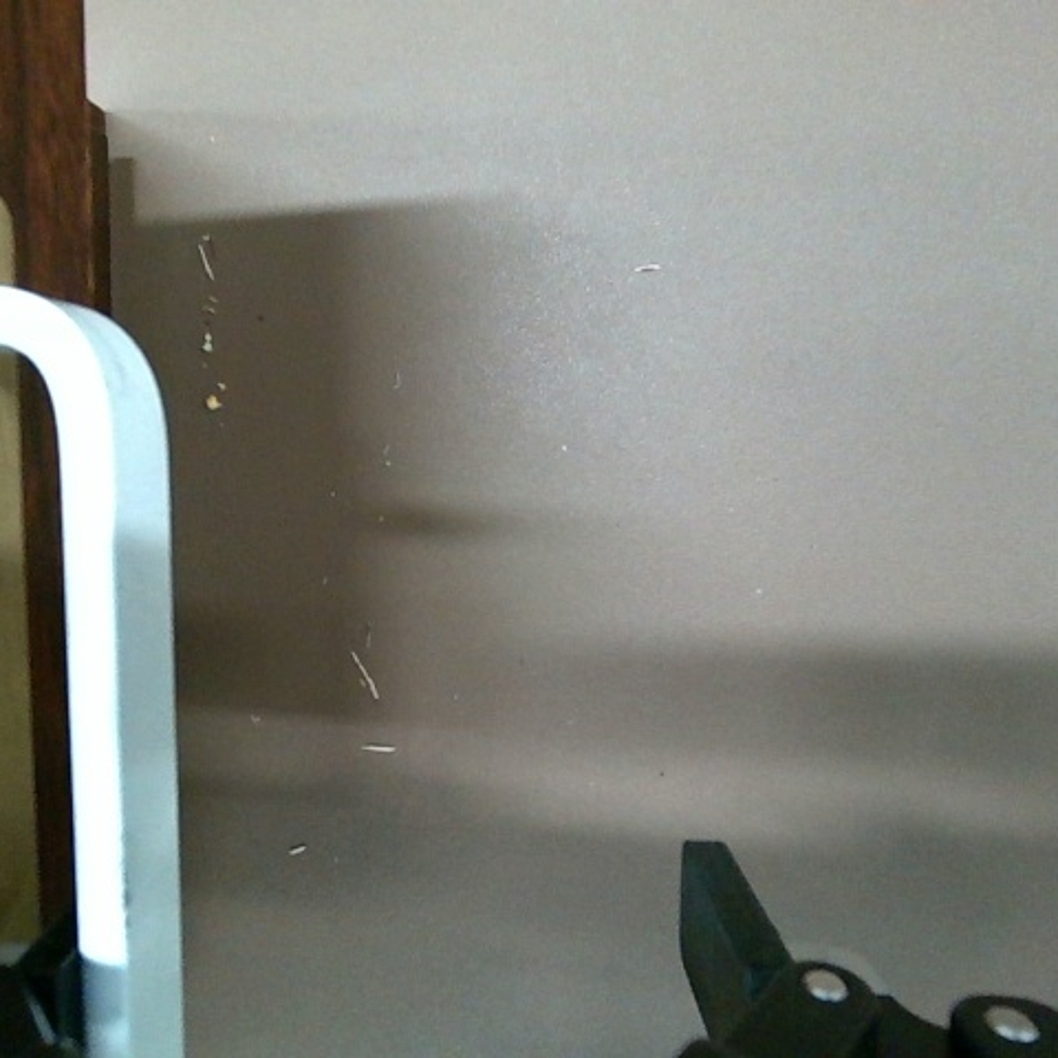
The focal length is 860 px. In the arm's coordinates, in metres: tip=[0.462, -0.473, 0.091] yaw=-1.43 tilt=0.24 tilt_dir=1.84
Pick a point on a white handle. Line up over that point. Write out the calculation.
White handle: at (126, 660)
Where the gripper would land: (528, 703)
Gap right in the picture ≈ -0.022 m
Gap up in the picture ≈ 0.054 m
Picture right, in the arm's axes = (cos(yaw), sin(yaw)) = (cos(-1.43), sin(-1.43)) = (0.140, -0.990)
Picture up, in the arm's axes = (-sin(yaw), cos(yaw)) = (0.990, 0.140)
Move = gap right × picture right + gap up × picture up = -0.022 × (0.140, -0.990) + 0.054 × (0.990, 0.140) = (0.050, 0.029) m
Goal = tip + move = (0.462, -0.473) + (0.050, 0.029) = (0.512, -0.444) m
Distance to move = √(0.050² + 0.029²) = 0.058 m
Lined up already (within 0.02 m)? 0.058 ≥ 0.02, so no
